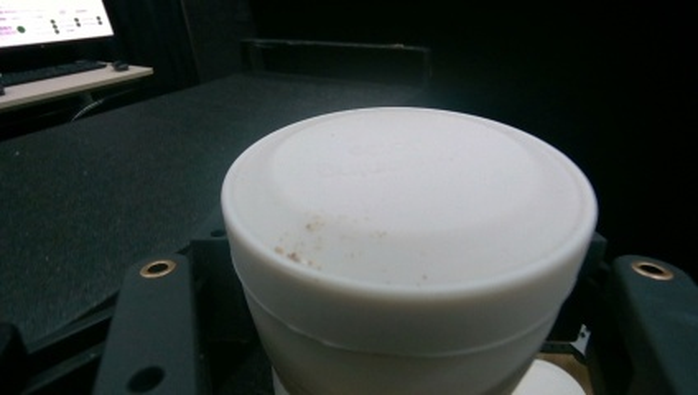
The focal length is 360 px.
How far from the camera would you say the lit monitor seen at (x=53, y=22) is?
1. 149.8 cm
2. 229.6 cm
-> 1
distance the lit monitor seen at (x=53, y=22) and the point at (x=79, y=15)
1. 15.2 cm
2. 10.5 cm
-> 2
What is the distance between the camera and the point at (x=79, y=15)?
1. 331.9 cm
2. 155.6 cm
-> 2
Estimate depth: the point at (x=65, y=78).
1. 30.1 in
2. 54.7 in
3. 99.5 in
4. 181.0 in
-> 2
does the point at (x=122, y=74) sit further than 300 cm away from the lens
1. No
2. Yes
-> 1
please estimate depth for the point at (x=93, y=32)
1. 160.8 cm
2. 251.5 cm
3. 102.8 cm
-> 1
